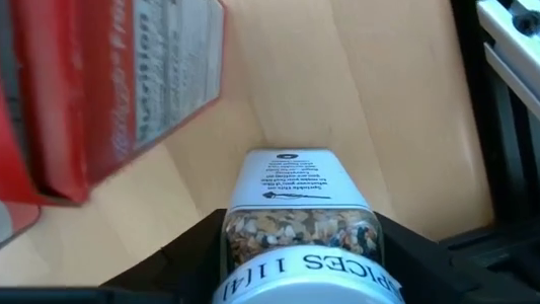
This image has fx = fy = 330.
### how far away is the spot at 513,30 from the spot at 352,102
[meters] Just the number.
0.067

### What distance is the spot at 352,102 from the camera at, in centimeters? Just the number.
15.6

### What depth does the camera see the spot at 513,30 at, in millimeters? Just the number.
133

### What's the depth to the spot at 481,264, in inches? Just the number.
6.2

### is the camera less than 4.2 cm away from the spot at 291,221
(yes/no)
no

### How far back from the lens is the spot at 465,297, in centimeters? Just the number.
5.8

